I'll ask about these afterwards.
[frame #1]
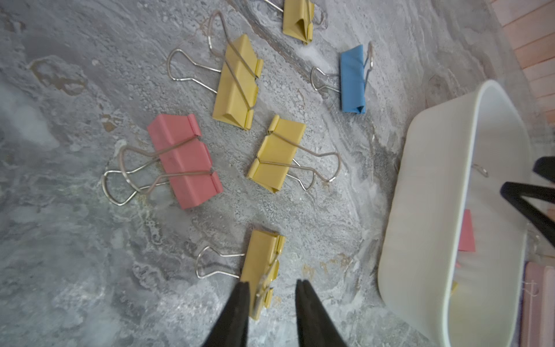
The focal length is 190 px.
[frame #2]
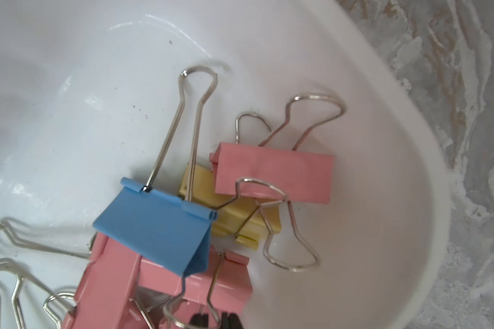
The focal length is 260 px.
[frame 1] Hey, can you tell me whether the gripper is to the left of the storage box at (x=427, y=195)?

Yes.

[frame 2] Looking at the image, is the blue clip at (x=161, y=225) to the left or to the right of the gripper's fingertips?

Left.

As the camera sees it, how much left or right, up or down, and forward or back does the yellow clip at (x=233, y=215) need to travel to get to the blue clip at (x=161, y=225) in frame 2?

Left by 3.0cm, then down by 0.3cm, then back by 0.7cm.

